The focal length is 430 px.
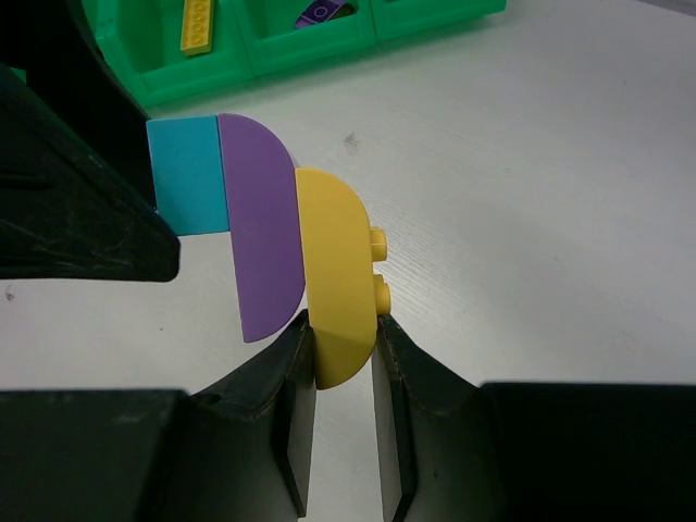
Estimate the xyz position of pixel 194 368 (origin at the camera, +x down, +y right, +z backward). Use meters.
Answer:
(0.089, -0.122, -0.348)

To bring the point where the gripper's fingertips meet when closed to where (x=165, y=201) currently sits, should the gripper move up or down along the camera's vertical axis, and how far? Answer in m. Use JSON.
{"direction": "up", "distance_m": 0.037}

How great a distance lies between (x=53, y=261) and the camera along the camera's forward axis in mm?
105

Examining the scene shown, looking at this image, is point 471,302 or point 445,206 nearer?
point 471,302

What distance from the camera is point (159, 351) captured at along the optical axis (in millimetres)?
359

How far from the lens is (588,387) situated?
3.4cm

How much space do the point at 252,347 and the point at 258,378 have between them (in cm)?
26.9

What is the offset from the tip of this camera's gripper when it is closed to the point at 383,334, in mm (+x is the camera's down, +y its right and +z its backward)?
(0, 11, 32)

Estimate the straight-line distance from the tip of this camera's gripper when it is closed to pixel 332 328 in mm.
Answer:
27

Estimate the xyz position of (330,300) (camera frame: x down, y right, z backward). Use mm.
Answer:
(12, -4, -121)

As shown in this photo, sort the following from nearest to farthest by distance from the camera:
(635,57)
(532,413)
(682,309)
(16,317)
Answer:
1. (532,413)
2. (682,309)
3. (635,57)
4. (16,317)

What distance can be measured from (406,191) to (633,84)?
216mm

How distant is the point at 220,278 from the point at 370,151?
175 mm

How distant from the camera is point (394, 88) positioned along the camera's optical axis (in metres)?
0.407

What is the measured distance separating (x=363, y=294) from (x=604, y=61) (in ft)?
1.270

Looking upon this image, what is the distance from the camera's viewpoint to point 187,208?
11.8cm

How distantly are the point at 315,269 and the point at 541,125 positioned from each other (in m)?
0.325

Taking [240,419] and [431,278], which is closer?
[240,419]

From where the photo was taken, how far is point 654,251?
314 mm

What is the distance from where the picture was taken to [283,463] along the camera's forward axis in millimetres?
82

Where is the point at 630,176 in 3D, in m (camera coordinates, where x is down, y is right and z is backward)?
(-0.066, 0.227, -0.336)

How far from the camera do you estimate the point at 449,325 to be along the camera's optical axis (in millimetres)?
323

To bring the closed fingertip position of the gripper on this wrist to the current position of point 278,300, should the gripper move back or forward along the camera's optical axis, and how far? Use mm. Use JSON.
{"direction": "back", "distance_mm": 27}

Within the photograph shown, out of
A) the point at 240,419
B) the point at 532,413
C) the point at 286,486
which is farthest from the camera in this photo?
the point at 286,486

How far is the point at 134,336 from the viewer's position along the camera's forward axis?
1.206ft

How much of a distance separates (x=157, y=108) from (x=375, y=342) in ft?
1.416
